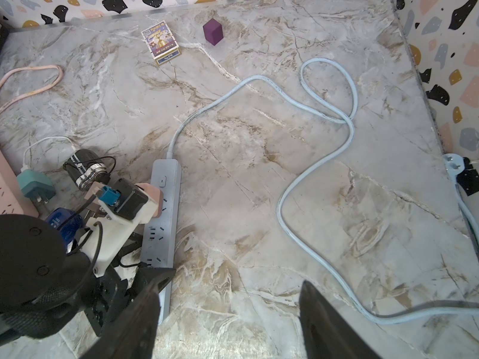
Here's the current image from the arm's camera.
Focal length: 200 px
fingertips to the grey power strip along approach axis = 19.2 centimeters.
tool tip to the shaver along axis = 25.6 centimeters.
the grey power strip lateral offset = 10.4 centimeters to the left.
